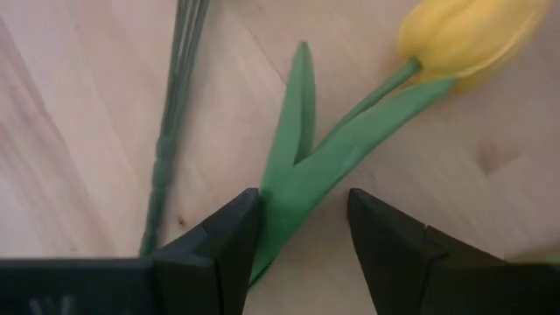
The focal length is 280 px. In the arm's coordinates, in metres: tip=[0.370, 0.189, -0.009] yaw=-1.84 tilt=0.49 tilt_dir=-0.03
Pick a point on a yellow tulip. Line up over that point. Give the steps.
Yellow tulip: at (468, 36)
Where the gripper would land: (306, 203)
Offset right in the image ~ 0.049 m
Offset up in the image ~ 0.050 m
Image right, in the arm's axes = (cos(yaw), sin(yaw)) = (cos(-1.84), sin(-1.84)) = (-0.266, -0.964)
Image up, in the arm's axes = (-sin(yaw), cos(yaw)) = (0.964, -0.266)
Move = offset right * image right + offset up * image up = 0.049 * (-0.266, -0.964) + 0.050 * (0.964, -0.266) = (0.035, -0.061) m
New position = tip + move = (0.370, 0.189) + (0.035, -0.061) = (0.405, 0.128) m
Distance to move = sqrt(0.035**2 + (-0.061)**2) = 0.070 m
Lined up to begin with (within 0.02 m)? 0.070 >= 0.02, so no
